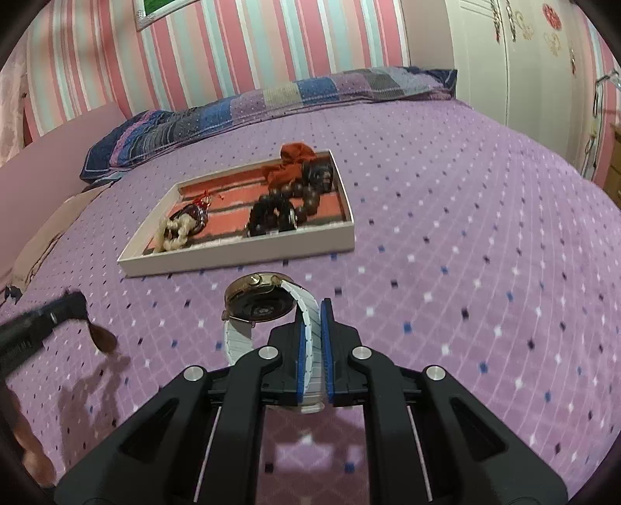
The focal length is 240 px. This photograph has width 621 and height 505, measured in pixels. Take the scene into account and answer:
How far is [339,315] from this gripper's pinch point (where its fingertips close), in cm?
7.8

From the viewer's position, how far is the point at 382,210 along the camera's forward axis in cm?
30.5

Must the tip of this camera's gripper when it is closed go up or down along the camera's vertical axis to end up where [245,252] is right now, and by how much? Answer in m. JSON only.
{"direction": "up", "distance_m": 0.031}

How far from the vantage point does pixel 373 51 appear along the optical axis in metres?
1.209

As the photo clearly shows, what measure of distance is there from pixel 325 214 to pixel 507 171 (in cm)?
38.0

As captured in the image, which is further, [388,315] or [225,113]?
[225,113]

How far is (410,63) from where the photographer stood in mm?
1229

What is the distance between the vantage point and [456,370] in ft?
0.445

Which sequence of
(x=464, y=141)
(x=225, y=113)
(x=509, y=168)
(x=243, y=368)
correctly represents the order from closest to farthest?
(x=243, y=368) → (x=509, y=168) → (x=464, y=141) → (x=225, y=113)

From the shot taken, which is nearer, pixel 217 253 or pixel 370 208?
pixel 217 253

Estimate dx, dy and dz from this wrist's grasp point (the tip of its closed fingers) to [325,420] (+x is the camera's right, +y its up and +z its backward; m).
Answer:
(0.010, -0.082, -0.004)

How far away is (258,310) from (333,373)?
72mm

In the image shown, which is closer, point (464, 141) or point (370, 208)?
point (370, 208)

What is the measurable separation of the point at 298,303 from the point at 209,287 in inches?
6.83

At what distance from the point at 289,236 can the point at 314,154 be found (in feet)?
0.700

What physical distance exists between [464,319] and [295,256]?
0.183 m

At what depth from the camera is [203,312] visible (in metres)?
0.222

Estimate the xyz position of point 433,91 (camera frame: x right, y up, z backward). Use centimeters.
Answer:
(61.7, 77.5, -89.2)

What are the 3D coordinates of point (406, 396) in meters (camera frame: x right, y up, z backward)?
(0.030, -0.046, -0.060)

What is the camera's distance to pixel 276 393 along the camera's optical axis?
2.43 inches

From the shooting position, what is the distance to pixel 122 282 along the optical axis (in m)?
0.284

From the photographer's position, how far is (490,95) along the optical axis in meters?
0.845

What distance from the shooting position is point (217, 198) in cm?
42.1

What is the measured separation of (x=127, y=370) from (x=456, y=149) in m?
0.668

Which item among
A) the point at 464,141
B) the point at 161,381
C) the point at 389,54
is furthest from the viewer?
the point at 389,54

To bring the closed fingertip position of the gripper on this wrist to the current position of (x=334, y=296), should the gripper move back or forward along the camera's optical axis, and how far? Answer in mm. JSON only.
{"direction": "forward", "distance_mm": 88}

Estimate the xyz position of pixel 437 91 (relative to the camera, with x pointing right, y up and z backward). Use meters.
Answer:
(0.644, 0.785, -0.888)
